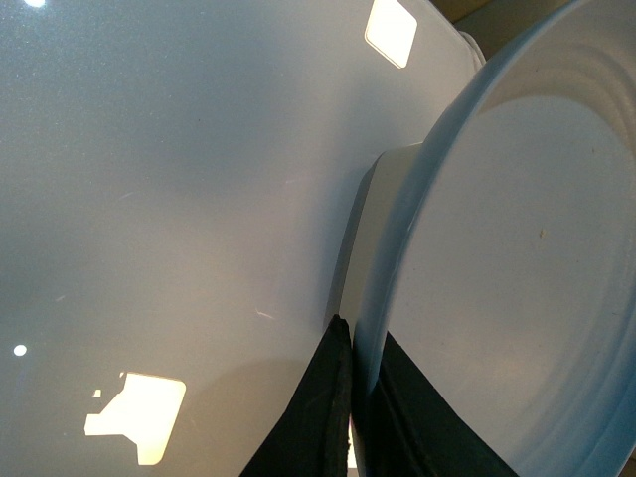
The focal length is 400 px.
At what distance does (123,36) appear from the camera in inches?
12.74

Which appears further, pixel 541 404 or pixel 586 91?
pixel 541 404

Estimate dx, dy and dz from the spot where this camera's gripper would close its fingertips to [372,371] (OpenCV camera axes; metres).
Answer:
(0.002, 0.004, -0.022)

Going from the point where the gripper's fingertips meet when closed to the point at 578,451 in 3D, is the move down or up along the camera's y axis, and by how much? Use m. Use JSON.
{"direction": "down", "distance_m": 0.074}

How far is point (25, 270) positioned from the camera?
290 mm

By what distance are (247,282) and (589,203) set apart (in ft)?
0.965

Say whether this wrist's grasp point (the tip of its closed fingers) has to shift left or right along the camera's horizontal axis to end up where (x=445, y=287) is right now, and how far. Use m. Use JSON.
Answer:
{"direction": "right", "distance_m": 0.032}

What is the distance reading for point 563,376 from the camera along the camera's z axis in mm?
183

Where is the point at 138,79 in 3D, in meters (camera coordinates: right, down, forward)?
(-0.150, -0.138, 0.330)

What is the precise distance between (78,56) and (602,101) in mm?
346

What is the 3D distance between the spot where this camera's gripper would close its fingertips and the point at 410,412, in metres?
0.034

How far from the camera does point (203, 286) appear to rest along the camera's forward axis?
36.4cm

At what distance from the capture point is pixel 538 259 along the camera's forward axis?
5.94 inches

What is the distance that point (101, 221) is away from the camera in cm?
31.7

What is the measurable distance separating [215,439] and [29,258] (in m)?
0.223

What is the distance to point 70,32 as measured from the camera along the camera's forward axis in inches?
11.90

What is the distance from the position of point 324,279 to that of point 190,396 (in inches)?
6.90

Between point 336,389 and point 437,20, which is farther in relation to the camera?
point 437,20

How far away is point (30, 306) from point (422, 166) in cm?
32.0

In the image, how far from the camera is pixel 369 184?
46.3 centimetres

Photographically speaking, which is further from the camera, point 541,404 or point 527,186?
point 541,404

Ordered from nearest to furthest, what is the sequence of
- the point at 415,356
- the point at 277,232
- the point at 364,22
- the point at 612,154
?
the point at 415,356
the point at 612,154
the point at 277,232
the point at 364,22

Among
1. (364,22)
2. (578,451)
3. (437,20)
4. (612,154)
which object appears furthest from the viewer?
(437,20)

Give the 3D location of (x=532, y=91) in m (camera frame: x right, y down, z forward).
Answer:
(0.069, -0.049, 0.126)

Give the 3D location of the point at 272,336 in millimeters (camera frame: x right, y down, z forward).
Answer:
(-45, 93, 402)

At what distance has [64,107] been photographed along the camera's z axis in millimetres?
301

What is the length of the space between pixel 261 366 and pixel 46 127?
275 millimetres
